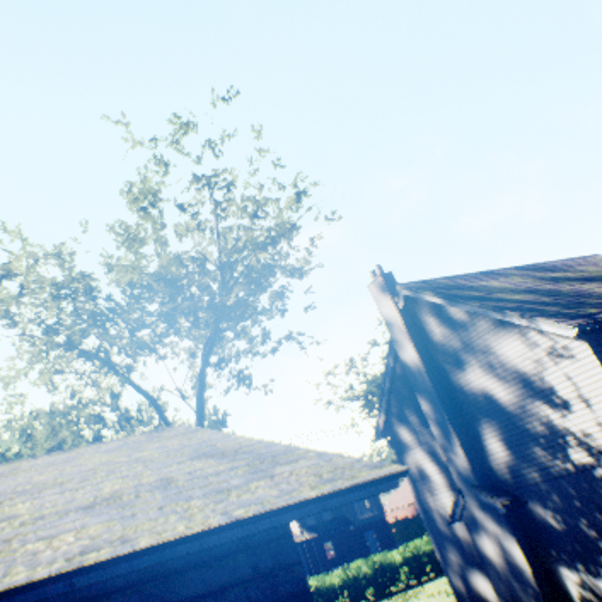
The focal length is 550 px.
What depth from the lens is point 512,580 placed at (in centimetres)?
1833

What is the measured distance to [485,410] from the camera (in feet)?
62.8

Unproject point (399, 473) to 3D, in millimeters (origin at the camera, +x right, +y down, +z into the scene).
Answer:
(767, 1394, 4573)

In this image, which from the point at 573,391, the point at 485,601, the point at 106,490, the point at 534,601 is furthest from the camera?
the point at 485,601

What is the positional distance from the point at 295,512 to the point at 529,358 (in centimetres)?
1485

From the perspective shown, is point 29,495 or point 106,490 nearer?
point 106,490

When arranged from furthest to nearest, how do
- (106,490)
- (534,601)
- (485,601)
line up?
(485,601)
(534,601)
(106,490)

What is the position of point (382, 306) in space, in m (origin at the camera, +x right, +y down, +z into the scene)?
(3.06, 0.20, 22.10)

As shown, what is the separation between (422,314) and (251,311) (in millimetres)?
10806

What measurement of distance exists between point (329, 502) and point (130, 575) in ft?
6.20

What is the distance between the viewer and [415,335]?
69.5 feet

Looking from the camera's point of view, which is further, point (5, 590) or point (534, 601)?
point (534, 601)

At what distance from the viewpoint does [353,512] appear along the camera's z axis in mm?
58563

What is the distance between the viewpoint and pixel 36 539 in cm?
403

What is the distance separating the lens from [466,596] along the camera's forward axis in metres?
21.2

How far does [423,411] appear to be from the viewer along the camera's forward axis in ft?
68.5

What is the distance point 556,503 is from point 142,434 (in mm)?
13157

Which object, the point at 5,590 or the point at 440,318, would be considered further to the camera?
the point at 440,318

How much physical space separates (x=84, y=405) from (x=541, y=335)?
703 inches

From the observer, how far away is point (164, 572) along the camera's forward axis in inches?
184

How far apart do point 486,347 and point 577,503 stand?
16.5 feet

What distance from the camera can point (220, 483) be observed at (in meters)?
5.00

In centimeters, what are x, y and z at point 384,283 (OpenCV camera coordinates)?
(309, -66, 2184)
